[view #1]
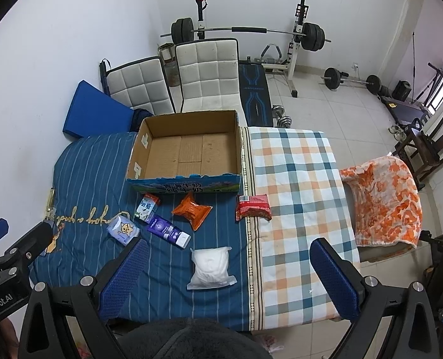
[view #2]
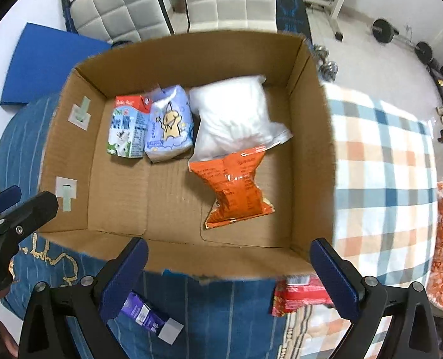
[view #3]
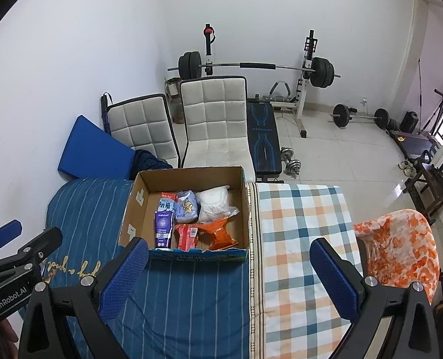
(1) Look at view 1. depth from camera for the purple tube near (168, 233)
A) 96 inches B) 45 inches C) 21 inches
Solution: C)
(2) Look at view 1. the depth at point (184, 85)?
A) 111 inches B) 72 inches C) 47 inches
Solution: C)
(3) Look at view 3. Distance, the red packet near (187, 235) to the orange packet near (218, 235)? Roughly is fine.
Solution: 3 inches
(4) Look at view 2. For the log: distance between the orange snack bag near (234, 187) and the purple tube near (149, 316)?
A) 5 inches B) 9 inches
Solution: B)
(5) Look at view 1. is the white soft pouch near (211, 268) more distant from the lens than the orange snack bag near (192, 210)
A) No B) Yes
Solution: A)
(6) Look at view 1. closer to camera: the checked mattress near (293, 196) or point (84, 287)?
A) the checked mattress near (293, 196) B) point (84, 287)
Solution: B)
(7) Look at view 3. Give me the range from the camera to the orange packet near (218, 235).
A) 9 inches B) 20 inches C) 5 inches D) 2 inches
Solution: B)
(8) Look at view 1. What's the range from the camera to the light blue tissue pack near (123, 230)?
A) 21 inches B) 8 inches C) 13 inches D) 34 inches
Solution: A)
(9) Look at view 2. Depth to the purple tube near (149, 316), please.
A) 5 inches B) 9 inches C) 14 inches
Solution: B)
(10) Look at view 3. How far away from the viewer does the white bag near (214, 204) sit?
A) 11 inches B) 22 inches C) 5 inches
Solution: B)
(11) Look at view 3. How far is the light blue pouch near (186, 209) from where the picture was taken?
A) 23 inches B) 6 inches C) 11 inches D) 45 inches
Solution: A)
